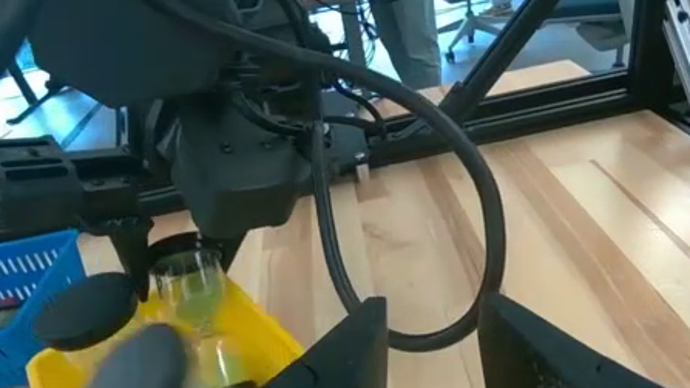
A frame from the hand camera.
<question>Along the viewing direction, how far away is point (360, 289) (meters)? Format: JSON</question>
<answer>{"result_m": 0.362}</answer>
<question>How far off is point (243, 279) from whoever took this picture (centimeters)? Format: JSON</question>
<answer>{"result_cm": 40.3}</answer>
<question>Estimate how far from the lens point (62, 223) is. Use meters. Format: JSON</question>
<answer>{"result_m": 0.229}</answer>
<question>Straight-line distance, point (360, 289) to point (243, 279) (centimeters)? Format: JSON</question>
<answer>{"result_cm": 10.1}</answer>
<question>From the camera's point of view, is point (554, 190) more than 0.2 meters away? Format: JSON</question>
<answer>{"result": true}</answer>
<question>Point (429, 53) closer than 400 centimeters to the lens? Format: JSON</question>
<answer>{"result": true}</answer>
